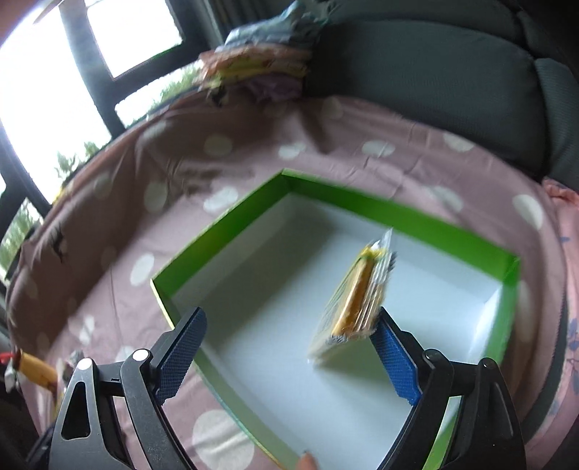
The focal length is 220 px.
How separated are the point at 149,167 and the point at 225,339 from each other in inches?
17.46

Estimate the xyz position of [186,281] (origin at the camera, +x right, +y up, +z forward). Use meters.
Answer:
(-0.118, -0.040, 0.239)

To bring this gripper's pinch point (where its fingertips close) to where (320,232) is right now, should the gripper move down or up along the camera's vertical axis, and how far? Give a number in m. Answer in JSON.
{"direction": "up", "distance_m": 0.054}

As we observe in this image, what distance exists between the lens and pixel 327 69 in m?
0.472

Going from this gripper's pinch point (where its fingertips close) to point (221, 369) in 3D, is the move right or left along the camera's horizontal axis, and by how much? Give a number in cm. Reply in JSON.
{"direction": "left", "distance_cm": 6.7}

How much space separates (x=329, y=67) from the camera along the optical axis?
0.466 meters

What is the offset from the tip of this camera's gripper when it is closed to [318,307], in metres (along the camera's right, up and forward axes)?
(0.028, -0.021, 0.077)

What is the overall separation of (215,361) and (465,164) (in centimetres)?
47.9

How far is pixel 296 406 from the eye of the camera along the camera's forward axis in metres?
0.152

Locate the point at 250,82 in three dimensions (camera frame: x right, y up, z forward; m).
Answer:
(-0.099, 0.442, 0.472)

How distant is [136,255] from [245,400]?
14.48 inches

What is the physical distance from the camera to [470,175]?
10.58 inches

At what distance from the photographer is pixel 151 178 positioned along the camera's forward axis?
434 mm

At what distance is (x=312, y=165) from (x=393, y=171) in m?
0.148

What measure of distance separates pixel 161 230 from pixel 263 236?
0.254m

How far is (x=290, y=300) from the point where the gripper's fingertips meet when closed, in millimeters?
92

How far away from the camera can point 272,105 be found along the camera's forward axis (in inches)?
20.08

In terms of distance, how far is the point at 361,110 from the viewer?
0.424 metres

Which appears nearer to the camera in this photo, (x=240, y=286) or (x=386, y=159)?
(x=240, y=286)

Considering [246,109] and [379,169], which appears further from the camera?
[246,109]

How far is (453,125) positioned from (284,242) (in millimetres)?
415

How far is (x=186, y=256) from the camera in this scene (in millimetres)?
227

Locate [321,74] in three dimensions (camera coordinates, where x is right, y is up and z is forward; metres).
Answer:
(0.096, 0.491, 0.488)

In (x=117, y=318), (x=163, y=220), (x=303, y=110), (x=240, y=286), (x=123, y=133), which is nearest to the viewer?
(x=240, y=286)

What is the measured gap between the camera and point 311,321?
199 millimetres

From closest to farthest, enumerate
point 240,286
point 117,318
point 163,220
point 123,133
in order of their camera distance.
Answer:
point 240,286, point 117,318, point 163,220, point 123,133
